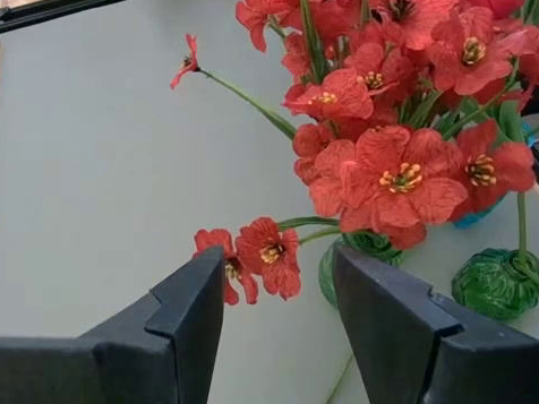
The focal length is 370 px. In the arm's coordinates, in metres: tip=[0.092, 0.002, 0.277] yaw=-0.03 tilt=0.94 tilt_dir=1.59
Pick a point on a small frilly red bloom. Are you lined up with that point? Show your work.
Small frilly red bloom: at (266, 256)
Going straight down, the gripper lands at: (281, 392)
Gap right in the picture ≈ -0.004 m
Gap up in the picture ≈ 0.016 m
Picture right, in the arm's axes = (cos(yaw), sin(yaw)) = (cos(-0.03), sin(-0.03)) = (1.000, -0.030)
Picture up, in the arm's axes = (-sin(yaw), cos(yaw)) = (0.030, 1.000)
Move = gap right × picture right + gap up × picture up = -0.004 × (1.000, -0.030) + 0.016 × (0.030, 1.000) = (-0.004, 0.016) m
New position = tip + move = (0.092, 0.002) + (-0.004, 0.016) = (0.088, 0.018) m
Distance to move = √((-0.004)² + 0.016²) = 0.016 m
Lined up (within 0.02 m)? 0.016 < 0.02, so yes
